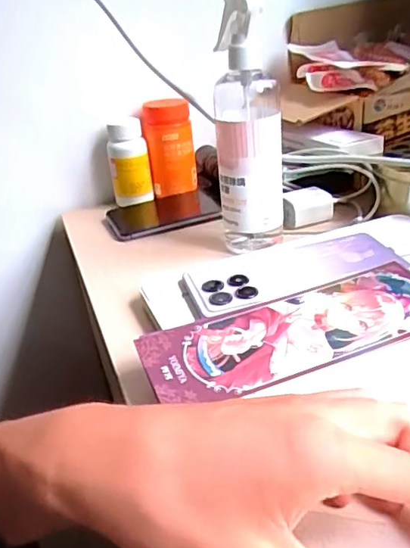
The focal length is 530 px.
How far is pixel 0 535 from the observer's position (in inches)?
8.82

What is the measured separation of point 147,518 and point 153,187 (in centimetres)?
47.6

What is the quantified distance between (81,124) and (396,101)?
32.7 cm

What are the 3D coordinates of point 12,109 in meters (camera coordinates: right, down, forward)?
(-0.196, -0.167, 0.549)

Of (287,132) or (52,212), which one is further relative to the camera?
(52,212)

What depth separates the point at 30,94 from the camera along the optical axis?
0.536 m

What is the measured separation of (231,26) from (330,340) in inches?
10.23

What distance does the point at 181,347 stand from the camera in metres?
0.315

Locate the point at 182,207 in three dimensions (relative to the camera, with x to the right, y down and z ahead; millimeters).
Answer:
(-26, -77, 614)

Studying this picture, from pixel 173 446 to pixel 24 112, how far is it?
466 millimetres

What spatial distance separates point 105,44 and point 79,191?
0.596 ft

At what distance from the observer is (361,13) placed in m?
0.601

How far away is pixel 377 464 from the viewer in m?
0.177

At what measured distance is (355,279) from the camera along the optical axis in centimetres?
35.8

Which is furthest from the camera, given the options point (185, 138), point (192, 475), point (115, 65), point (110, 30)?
point (185, 138)

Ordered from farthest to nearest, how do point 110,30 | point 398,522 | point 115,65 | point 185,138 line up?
point 185,138
point 115,65
point 110,30
point 398,522

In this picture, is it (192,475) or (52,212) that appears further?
(52,212)

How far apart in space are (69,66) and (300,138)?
0.238 m

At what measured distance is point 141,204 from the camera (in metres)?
0.597

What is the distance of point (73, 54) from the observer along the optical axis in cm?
49.7

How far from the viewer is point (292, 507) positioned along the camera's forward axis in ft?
0.563

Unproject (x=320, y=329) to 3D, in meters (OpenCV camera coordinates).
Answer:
(0.071, 0.034, 0.319)

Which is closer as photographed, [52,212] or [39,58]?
[39,58]
